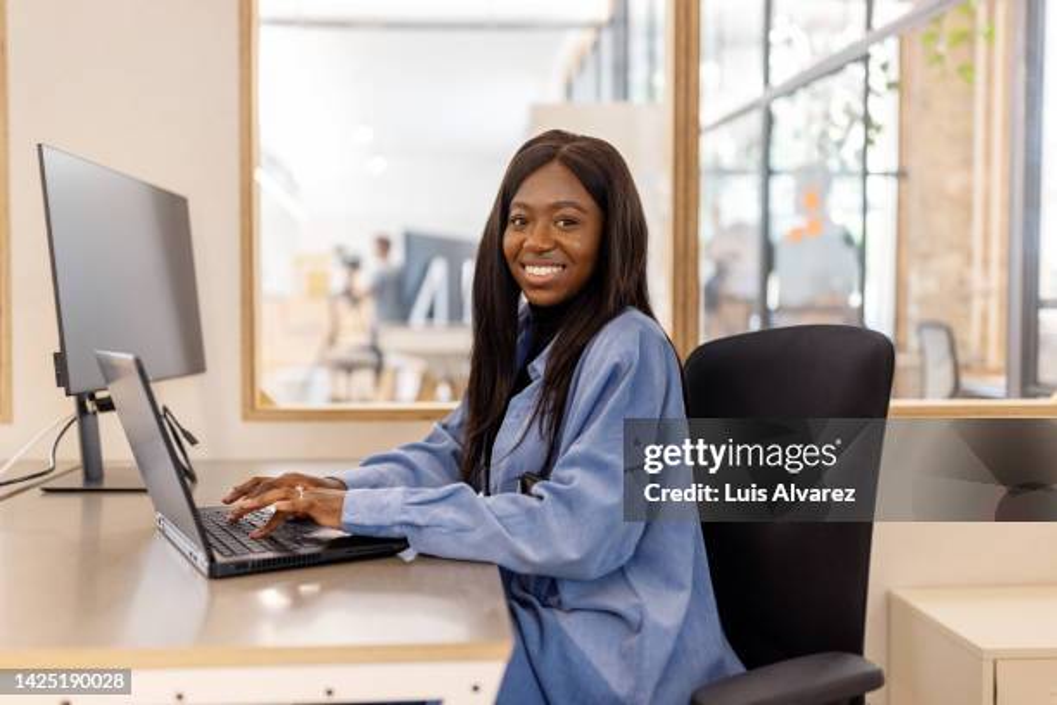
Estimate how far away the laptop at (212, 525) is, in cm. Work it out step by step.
Edge pixels: (96, 354), (389, 557)
True span: about 43.0 cm
Span in the image = sqrt((389 - 96)^2 + (557 - 354)^2) = 356 px
Focal length: about 1050 px
Distance from the camera = focal length * true span / span in the image = 1050 * 43.0 / 356 = 126.8 cm
